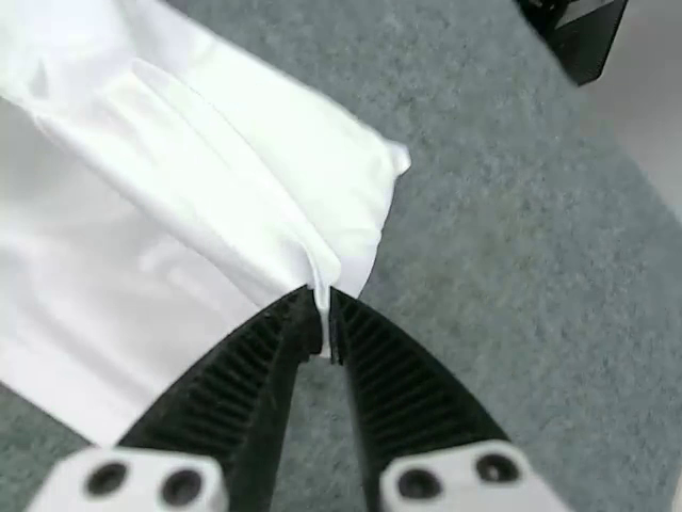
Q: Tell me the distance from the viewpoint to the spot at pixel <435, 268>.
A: The camera is 13.3 inches from the spot at pixel <435, 268>.
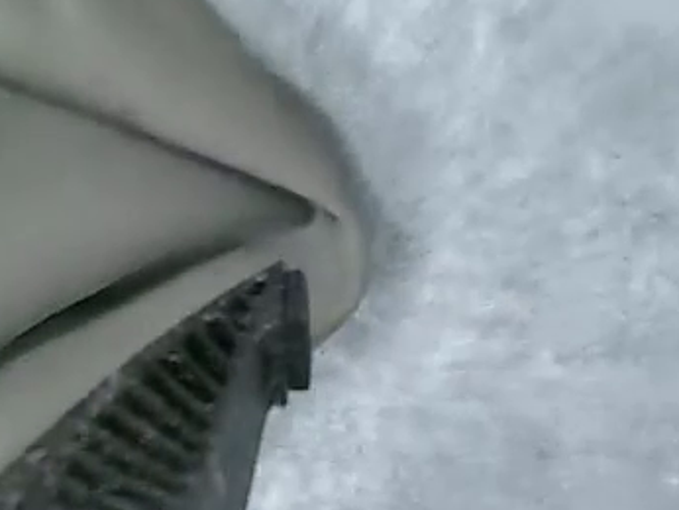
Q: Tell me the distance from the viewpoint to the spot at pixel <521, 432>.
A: The camera is 9.3 inches from the spot at pixel <521, 432>.
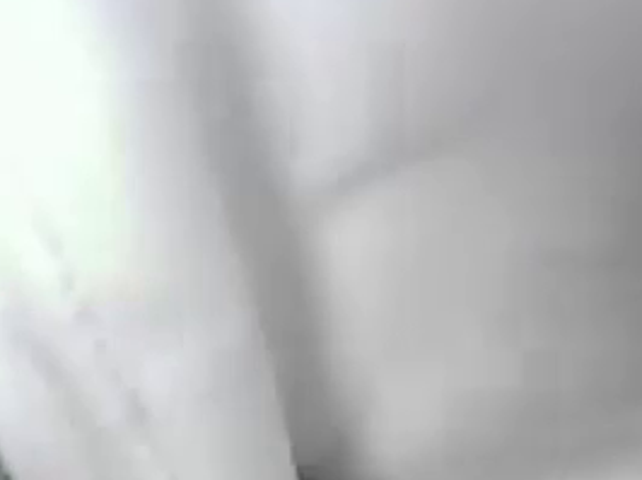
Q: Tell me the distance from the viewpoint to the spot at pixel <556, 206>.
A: The camera is 4.0 inches from the spot at pixel <556, 206>.
